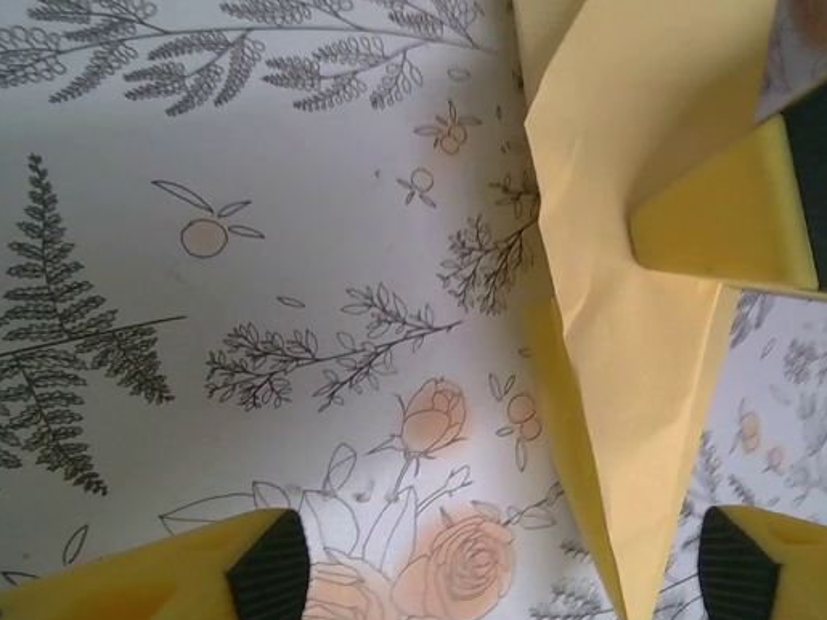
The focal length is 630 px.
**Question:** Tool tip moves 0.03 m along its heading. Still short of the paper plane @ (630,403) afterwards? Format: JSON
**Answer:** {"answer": true}

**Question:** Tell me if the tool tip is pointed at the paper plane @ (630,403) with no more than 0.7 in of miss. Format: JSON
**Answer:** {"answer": false}

